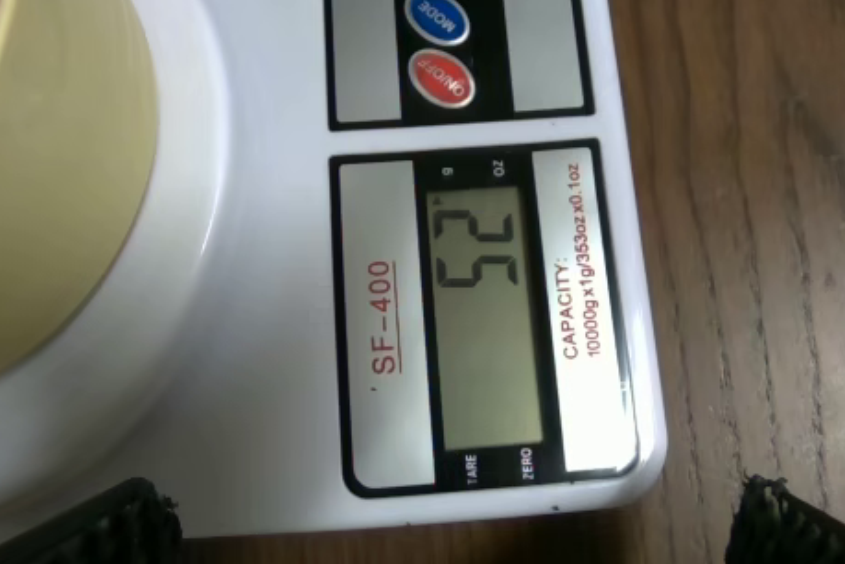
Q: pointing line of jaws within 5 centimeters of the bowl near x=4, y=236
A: no
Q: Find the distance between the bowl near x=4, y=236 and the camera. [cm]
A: 7.9 centimeters
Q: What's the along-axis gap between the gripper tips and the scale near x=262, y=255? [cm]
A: 4.1 centimeters
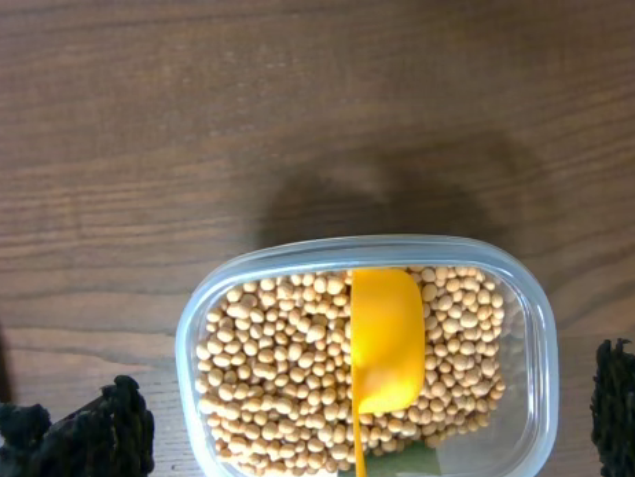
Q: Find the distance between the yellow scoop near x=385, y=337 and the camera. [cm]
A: 19.5 centimeters
